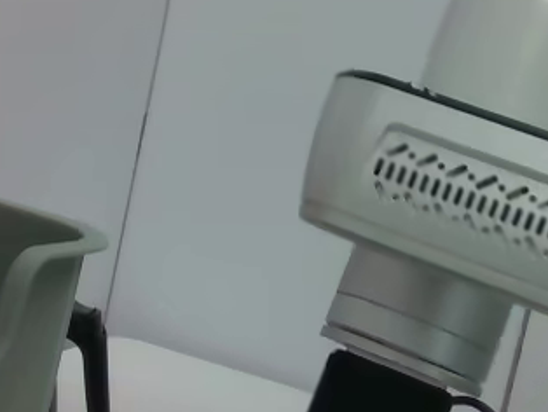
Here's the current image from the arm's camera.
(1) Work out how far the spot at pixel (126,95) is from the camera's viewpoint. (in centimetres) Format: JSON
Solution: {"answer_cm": 94.6}
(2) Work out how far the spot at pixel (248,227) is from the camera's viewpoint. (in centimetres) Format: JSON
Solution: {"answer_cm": 100.6}
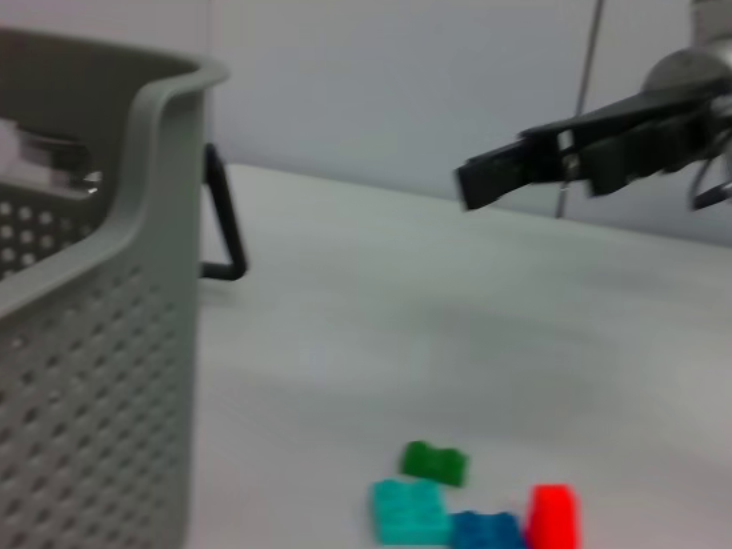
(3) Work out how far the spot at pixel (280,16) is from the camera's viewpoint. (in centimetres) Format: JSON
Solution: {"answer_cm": 86.2}
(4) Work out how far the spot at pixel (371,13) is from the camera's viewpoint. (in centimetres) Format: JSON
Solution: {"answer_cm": 83.9}
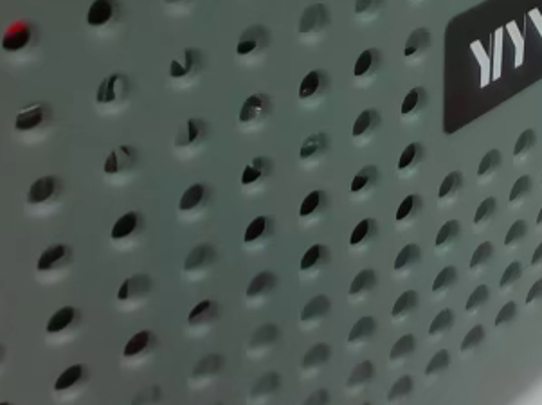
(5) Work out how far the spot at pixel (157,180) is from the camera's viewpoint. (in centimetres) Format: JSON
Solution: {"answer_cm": 14.3}
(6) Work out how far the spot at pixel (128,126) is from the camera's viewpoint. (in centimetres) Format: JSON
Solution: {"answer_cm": 13.6}
